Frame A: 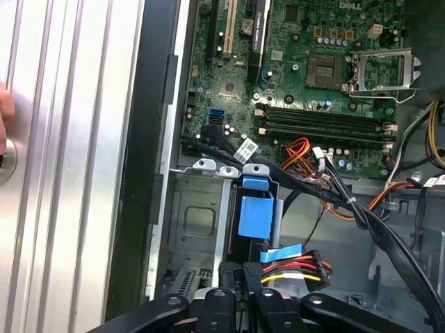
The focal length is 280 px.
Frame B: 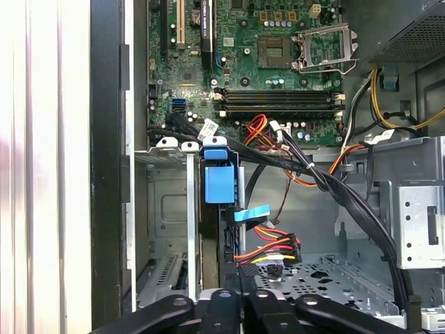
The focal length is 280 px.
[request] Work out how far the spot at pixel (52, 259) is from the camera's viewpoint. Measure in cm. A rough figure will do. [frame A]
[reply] 34 cm from the camera.
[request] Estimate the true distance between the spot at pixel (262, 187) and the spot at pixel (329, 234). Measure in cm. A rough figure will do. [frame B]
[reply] 11 cm
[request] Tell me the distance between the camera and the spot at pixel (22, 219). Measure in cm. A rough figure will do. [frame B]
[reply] The depth is 34 cm.
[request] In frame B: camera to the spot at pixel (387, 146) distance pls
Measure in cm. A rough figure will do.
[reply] 26 cm or so.
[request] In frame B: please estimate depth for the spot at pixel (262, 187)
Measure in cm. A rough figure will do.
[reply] Somewhere near 36 cm.
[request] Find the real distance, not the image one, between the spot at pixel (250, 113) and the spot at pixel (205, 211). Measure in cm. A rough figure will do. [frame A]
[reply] roughly 13 cm
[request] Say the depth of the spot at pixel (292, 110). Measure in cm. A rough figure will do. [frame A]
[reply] The spot at pixel (292, 110) sits about 32 cm away.
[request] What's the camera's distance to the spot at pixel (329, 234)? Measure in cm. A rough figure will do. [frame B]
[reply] 36 cm or so.
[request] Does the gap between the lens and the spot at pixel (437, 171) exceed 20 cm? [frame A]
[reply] yes
